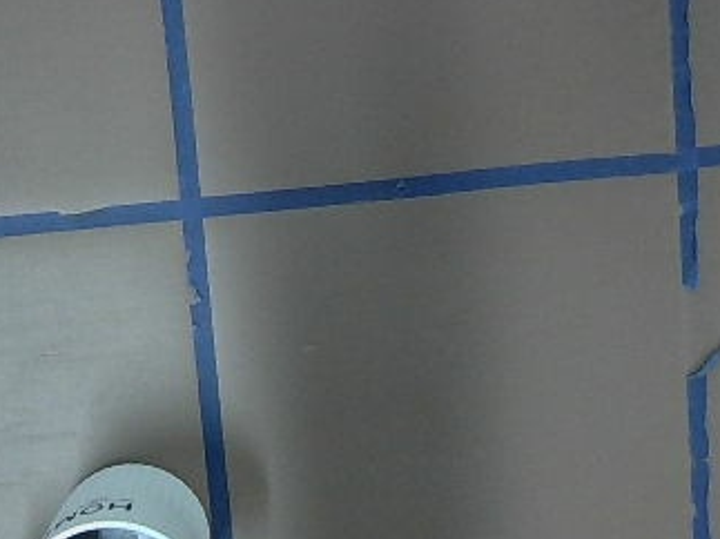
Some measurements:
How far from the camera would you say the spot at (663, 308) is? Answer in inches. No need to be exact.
21 in
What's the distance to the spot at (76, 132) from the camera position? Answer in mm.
481 mm
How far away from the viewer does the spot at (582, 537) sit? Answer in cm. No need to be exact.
53 cm
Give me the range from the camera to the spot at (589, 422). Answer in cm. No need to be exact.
53 cm
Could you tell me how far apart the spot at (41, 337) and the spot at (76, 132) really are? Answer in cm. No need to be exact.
10 cm
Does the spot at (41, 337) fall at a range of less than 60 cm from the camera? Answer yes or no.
Yes
